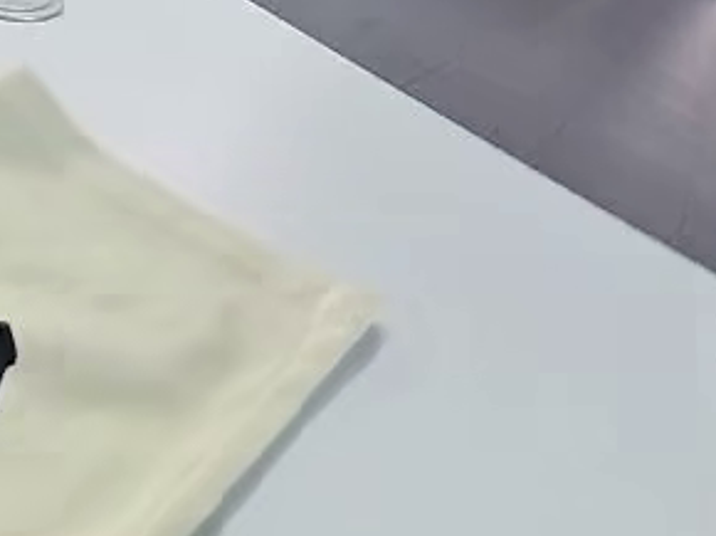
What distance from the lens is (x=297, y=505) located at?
0.198 metres

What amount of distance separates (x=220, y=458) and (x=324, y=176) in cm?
16.9

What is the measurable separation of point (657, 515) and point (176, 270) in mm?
179

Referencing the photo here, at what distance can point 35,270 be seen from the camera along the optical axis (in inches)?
9.14

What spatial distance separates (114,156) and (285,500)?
0.160 m

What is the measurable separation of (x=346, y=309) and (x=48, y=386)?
0.105 meters

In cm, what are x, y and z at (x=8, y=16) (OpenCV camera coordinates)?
(-15.9, -11.4, 35.1)

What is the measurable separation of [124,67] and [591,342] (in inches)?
9.56

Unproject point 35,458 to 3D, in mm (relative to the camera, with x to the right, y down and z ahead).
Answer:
(-78, 46, 182)

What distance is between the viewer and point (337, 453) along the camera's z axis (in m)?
0.217

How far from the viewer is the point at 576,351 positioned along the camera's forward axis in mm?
298

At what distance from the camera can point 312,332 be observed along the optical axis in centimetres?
25.3

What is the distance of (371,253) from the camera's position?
304mm

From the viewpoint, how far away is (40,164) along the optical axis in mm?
274

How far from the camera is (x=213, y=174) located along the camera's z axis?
1.014 feet

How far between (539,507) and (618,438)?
5.6cm

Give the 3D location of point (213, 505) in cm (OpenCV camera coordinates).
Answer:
(-3.7, 6.0, 18.9)

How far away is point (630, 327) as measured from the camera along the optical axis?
328 mm
